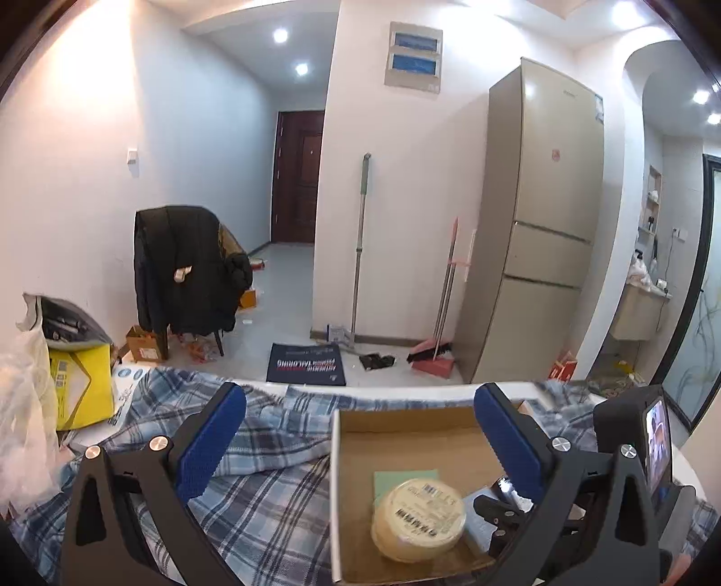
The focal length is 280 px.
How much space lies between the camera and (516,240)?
105.2 cm

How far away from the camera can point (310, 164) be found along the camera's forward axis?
3709 millimetres

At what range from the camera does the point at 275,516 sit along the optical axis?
191mm

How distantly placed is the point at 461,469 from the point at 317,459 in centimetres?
15.8

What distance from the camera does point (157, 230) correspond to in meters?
1.010

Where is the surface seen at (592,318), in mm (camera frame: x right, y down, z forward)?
(1397, 81, 1226)

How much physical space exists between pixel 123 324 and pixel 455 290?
2187mm

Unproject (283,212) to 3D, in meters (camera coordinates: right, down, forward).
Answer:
(-1.184, -1.425, 4.022)

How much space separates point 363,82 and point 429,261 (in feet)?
3.745

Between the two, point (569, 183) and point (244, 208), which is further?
point (244, 208)

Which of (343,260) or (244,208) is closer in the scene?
(343,260)

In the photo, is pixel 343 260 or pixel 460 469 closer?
pixel 460 469

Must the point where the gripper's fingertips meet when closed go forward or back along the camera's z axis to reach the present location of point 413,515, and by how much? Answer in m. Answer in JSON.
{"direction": "forward", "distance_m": 0.025}

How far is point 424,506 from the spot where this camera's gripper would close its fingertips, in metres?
0.131

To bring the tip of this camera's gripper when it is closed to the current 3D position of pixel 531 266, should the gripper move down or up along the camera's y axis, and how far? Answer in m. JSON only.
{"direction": "up", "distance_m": 0.210}

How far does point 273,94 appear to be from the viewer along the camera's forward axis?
3.060m

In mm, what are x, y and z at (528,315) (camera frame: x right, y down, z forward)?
(829, 53, 1182)

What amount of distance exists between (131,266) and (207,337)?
2.476 feet

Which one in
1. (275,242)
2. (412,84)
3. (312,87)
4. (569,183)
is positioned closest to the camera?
(569,183)

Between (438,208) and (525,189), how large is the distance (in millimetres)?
576

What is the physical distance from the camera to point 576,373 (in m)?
1.397

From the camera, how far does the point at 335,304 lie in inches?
68.30

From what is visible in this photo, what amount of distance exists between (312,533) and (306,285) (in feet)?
8.574

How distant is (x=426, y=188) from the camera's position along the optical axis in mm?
1428

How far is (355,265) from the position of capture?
161.2 cm

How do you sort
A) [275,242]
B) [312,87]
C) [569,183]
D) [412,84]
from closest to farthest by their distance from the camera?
1. [569,183]
2. [412,84]
3. [312,87]
4. [275,242]

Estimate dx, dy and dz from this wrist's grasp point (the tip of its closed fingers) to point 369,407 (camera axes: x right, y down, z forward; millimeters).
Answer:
(12, 97, 209)
